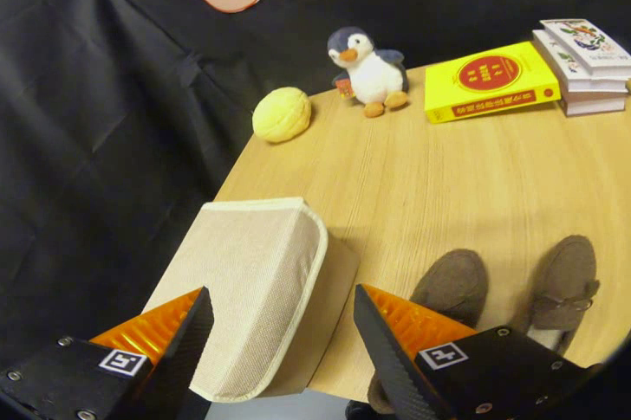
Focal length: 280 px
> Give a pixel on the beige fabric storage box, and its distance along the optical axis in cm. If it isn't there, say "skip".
[249, 286], 25.7 cm
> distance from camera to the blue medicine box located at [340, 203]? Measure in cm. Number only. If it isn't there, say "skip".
skip
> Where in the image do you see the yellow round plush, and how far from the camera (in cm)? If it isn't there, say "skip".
[282, 115], 69.2 cm
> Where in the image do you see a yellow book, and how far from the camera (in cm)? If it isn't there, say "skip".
[490, 81], 38.9 cm
